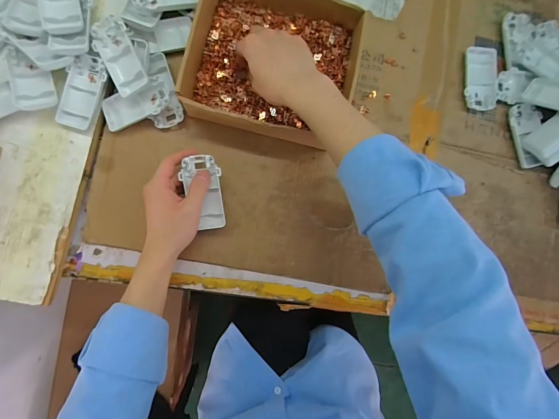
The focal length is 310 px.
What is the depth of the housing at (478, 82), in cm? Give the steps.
Edges: (481, 47), (480, 111)
Physical span ~ 9.8 cm
Span in pixels = sqrt((481 - 480)**2 + (111 - 47)**2) = 64 px
Distance from the camera = focal length * physical span / span in pixels = 310 * 9.8 / 64 = 47.5 cm
